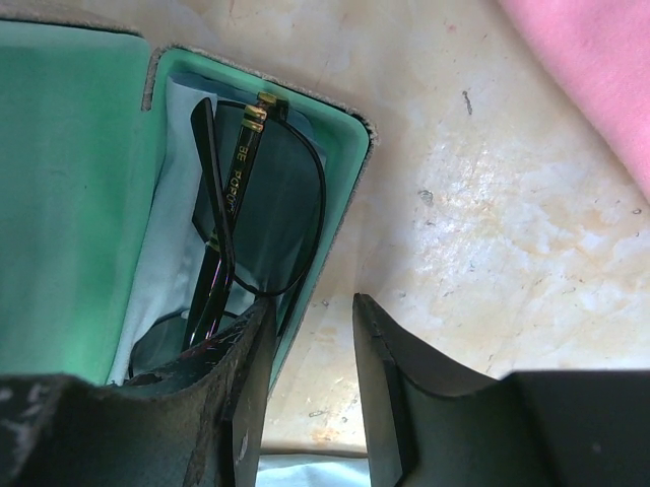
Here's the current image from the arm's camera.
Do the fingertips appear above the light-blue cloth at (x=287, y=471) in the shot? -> Yes
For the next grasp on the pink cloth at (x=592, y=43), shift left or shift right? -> Right
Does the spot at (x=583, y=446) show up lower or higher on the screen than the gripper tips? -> Lower
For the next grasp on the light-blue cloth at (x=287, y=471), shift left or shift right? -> Left
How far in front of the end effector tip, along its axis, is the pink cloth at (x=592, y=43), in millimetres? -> 19 mm
